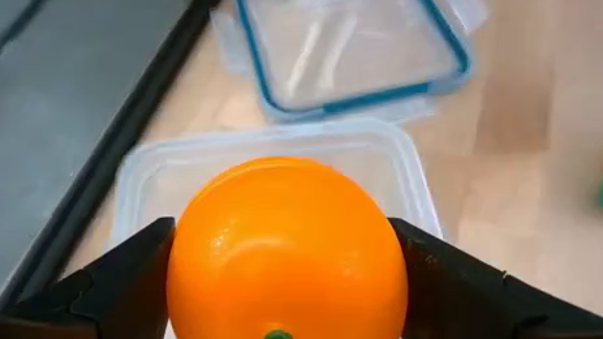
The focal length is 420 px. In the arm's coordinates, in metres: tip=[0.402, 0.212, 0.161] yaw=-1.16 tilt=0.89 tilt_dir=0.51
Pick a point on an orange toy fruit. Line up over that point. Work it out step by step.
Orange toy fruit: pixel (287, 267)
Spot straight below the gripper: (282, 238)
Gap right in the image ≈ 0.001 m
Gap up in the image ≈ -0.017 m
Image right, in the arm's axes = (cos(yaw), sin(yaw)) = (cos(-1.16), sin(-1.16)) = (0.399, -0.917)
Image up, in the arm's axes = (-sin(yaw), cos(yaw)) = (0.917, 0.399)
Move = gap right × image right + gap up × image up = 0.001 × (0.399, -0.917) + (-0.017) × (0.917, 0.399) = (-0.015, -0.008) m
New position = tip + move = (0.402, 0.212) + (-0.015, -0.008) = (0.387, 0.204) m
Distance to move = √((-0.015)² + (-0.008)²) = 0.017 m
Lined up before the move (within 0.02 m)? 0.017 < 0.02, so yes
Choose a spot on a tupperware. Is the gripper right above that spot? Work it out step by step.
Tupperware: pixel (149, 174)
Spot straight below the gripper: (282, 238)
Gap right in the image ≈ -0.082 m
Gap up in the image ≈ 0.086 m
Image right, in the arm's axes = (cos(yaw), sin(yaw)) = (cos(-1.16), sin(-1.16)) = (0.399, -0.917)
Image up, in the arm's axes = (-sin(yaw), cos(yaw)) = (0.917, 0.399)
Move = gap right × image right + gap up × image up = -0.082 × (0.399, -0.917) + 0.086 × (0.917, 0.399) = (0.046, 0.110) m
New position = tip + move = (0.402, 0.212) + (0.046, 0.110) = (0.448, 0.322) m
Distance to move = √(0.046² + 0.110²) = 0.119 m
Lined up (within 0.02 m)? 0.119 ≥ 0.02, so no
